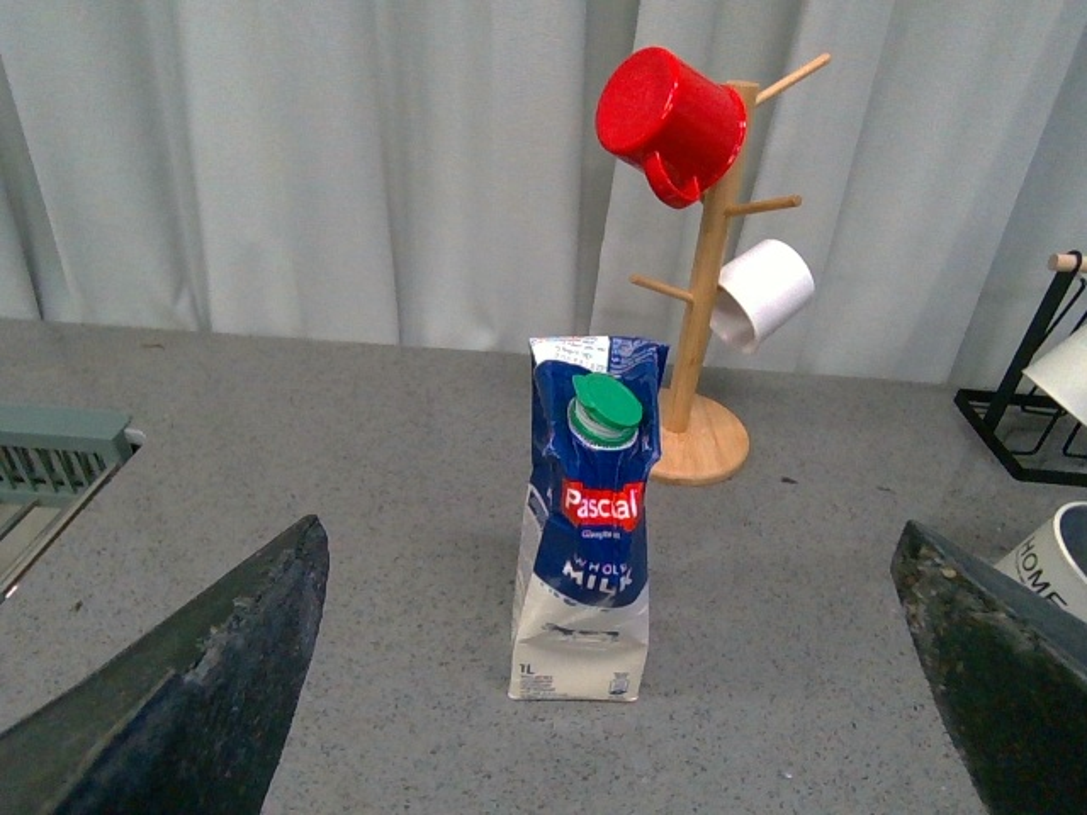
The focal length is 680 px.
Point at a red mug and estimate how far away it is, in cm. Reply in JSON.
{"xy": [670, 119], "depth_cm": 39.1}
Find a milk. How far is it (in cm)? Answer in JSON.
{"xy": [586, 528], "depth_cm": 28.8}
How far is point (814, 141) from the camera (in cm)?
58.0
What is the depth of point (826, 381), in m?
0.714
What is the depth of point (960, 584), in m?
0.085
